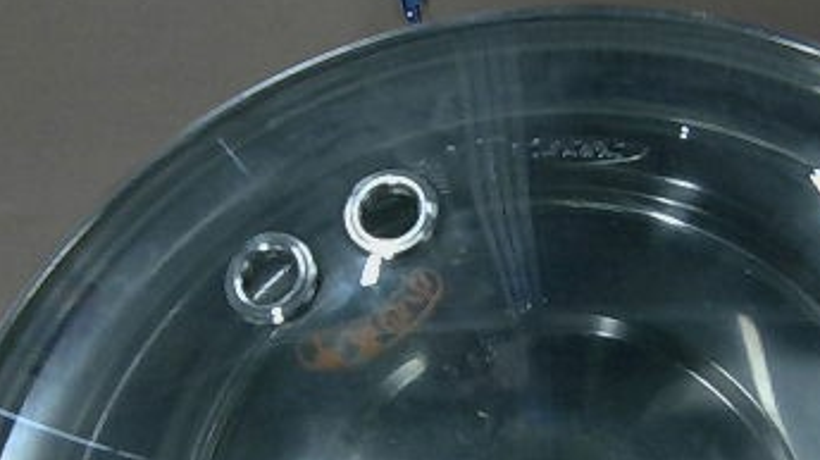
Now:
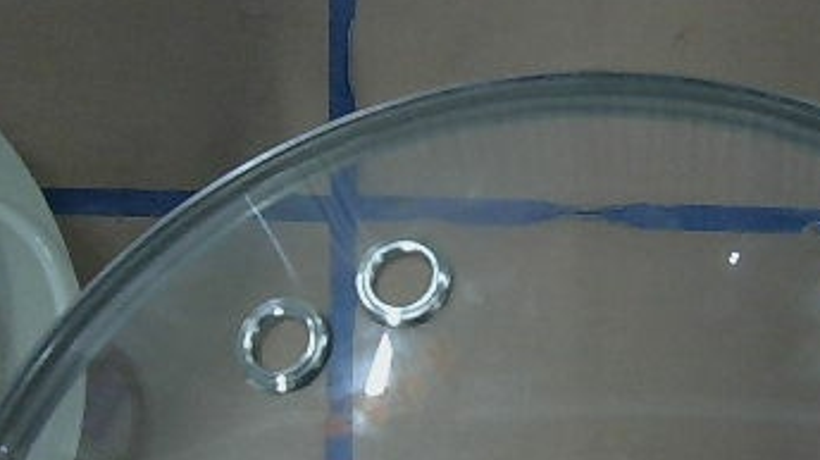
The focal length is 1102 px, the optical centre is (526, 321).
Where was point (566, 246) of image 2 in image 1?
out of view
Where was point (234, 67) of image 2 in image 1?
out of view
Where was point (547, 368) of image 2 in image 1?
out of view
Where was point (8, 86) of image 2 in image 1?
out of view
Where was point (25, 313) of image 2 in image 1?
out of view
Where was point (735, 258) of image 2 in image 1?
out of view
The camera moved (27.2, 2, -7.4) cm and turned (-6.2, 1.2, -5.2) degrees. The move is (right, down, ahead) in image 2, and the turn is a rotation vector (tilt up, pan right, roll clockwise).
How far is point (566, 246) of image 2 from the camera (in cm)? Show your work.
Same point in image 1: out of view, so can't triangulate
Estimated depth ≈ 38.1 cm
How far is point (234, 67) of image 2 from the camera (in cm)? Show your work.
Same point in image 1: out of view, so can't triangulate
Estimated depth ≈ 40.0 cm
